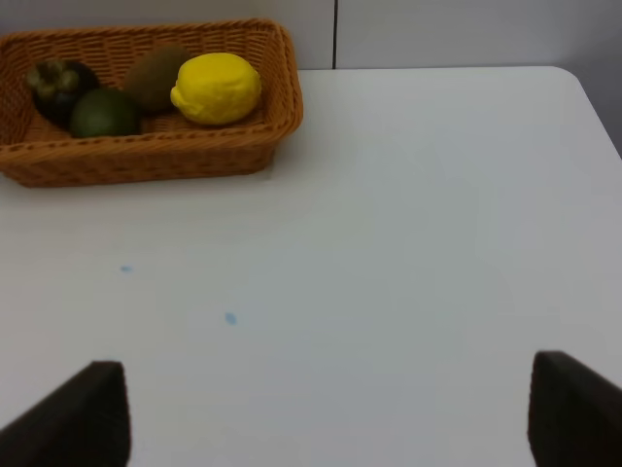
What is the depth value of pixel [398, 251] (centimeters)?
about 48.9 cm

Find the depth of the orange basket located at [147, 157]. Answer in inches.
about 19.8 in

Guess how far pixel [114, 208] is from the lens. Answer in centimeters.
about 52.5 cm

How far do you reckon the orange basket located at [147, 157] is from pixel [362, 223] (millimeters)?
about 193 mm

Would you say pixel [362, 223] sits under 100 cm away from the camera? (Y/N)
Y

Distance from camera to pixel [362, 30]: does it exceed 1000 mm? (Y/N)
N

